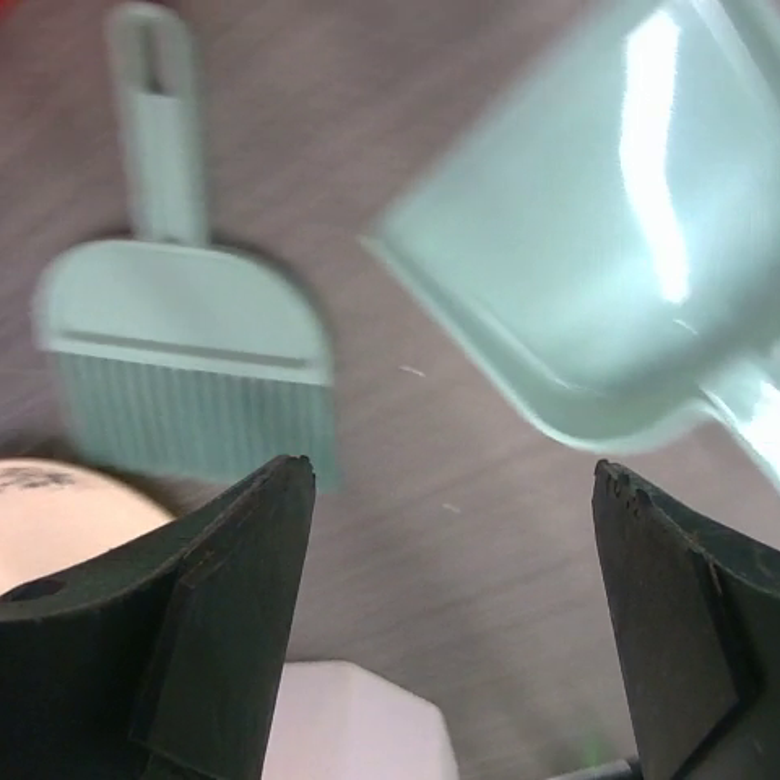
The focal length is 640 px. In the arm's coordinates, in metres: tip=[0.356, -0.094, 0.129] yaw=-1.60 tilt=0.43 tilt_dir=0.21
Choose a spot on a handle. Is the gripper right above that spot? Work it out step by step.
Handle: at (151, 47)
Where the gripper would land: (485, 311)
Gap right in the image ~ -0.117 m
Gap up in the image ~ 0.092 m
Image right, in the arm's axes = (cos(yaw), sin(yaw)) = (cos(-1.60), sin(-1.60)) = (-0.029, -1.000)
Image up, in the arm's axes = (-sin(yaw), cos(yaw)) = (1.000, -0.029)
Move = gap right * image right + gap up * image up = -0.117 * (-0.029, -1.000) + 0.092 * (1.000, -0.029) = (0.095, 0.114) m
New position = tip + move = (0.356, -0.094) + (0.095, 0.114) = (0.451, 0.020) m
Distance to move = sqrt(0.095**2 + 0.114**2) = 0.148 m
Lined up (within 0.02 m)? 0.148 >= 0.02, so no
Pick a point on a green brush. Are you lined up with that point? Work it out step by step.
Green brush: at (189, 348)
Where the gripper would land: (485, 311)
Gap right in the image ~ -0.126 m
Gap up in the image ~ -0.022 m
Image right, in the arm's axes = (cos(yaw), sin(yaw)) = (cos(-1.60), sin(-1.60)) = (-0.029, -1.000)
Image up, in the arm's axes = (-sin(yaw), cos(yaw)) = (1.000, -0.029)
Move = gap right * image right + gap up * image up = -0.126 * (-0.029, -1.000) + (-0.022) * (1.000, -0.029) = (-0.018, 0.127) m
New position = tip + move = (0.356, -0.094) + (-0.018, 0.127) = (0.338, 0.033) m
Distance to move = sqrt((-0.018)**2 + 0.127**2) = 0.128 m
Lined up (within 0.02 m)? 0.128 >= 0.02, so no
